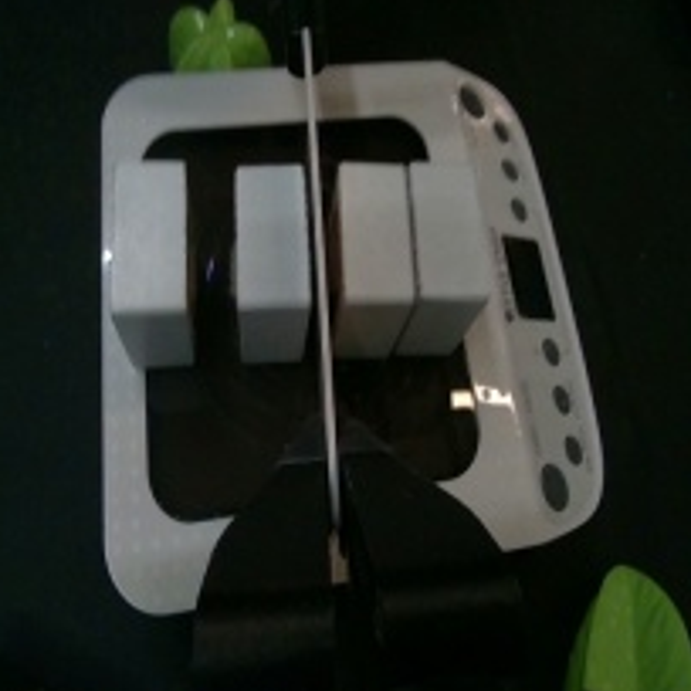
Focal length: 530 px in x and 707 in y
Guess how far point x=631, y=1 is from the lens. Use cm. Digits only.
29.4
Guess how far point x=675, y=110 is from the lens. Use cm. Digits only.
27.7
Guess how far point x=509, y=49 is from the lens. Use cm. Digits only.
27.4
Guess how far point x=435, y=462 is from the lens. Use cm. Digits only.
18.3
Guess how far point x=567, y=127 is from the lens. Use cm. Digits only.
26.5
